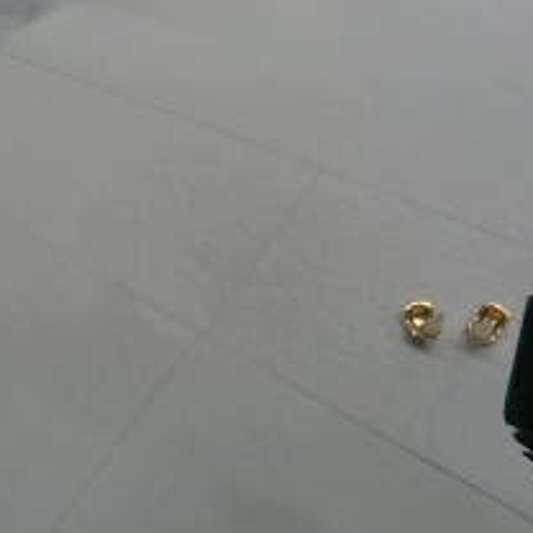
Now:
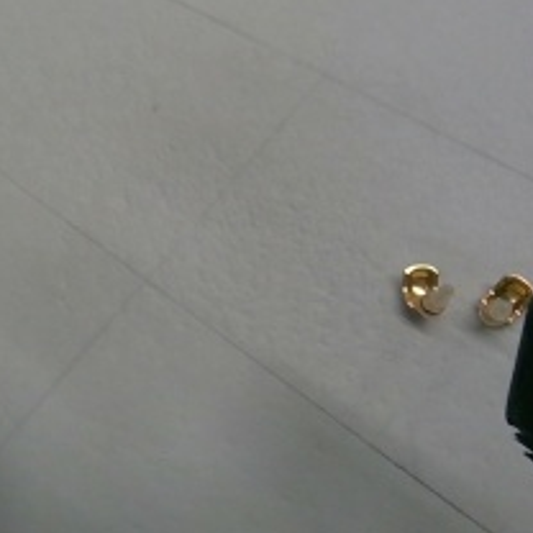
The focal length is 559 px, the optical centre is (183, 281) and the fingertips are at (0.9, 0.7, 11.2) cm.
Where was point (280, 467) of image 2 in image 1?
[327, 469]
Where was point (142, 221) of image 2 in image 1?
[192, 289]
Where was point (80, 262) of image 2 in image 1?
[145, 324]
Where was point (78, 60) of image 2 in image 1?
[125, 171]
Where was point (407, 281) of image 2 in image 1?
[408, 315]
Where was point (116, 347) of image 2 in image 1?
[182, 387]
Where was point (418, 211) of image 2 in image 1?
[409, 263]
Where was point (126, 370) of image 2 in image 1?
[192, 404]
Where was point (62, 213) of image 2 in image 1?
[126, 288]
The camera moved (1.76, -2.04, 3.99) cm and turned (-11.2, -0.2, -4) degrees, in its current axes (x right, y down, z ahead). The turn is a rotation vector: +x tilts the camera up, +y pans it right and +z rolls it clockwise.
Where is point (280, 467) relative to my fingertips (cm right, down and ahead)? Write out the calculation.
Match in image 1: (327, 469)
Lens distortion: small
Corrected for the turn = (327, 469) rotated by (11.2, 0.2, 4) degrees = (313, 363)
Disparity in y = 363 - 467 = -104 px
Pixels from centre = 363 - 281 = 82 px
Depth = (focal length * move down - pixels from centre * move ahead) / disparity = (559 * (-2.04) - 82 * 3.99) / (-104) = (-1140.36 - 327.18) / (-104) = -1467.54 / (-104) = 14.1 cm
Right of the camera = (x - centre x) * depth / focal length = (280 - 183) * 14.1 / 559 = 2.4 cm
Down from the camera = (y - centre y) * depth / focal length = (467 - 281) * 14.1 / 559 = 4.7 cm
From the fingertips = (right, down, depth) - fingertips = (2.4, 4.7, 14.1) - (0.9, 0.7, 11.2) = (1.5, 4.0, 2.9) cm
Between the fingers? no
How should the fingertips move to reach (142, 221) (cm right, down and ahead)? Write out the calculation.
Match in image 1: (192, 289)
Lens distortion: small
Corrected for the turn = (192, 289) rotated by (11.2, 0.2, 4) degrees = (197, 179)
Disparity in x = 197 - 142 = 55 px
Pixels from centre = 197 - 183 = 14 px
Depth = (focal length * move right - pixels from centre * move ahead) / disparity = (559 * 1.76 - 14 * 3.99) / 55 = (983.84 - 55.86) / 55 = 927.98 / 55 = 16.9 cm
Right of the camera = (x - centre x) * depth / focal length = (142 - 183) * 16.9 / 559 = -1.2 cm
Down from the camera = (y - centre y) * depth / focal length = (221 - 281) * 16.9 / 559 = -1.8 cm
From the fingertips = (right, down, depth) - fingertips = (-1.2, -1.8, 16.9) - (0.9, 0.7, 11.2) = (-2.1, -2.5, 5.7) cm
Between the fingers? no
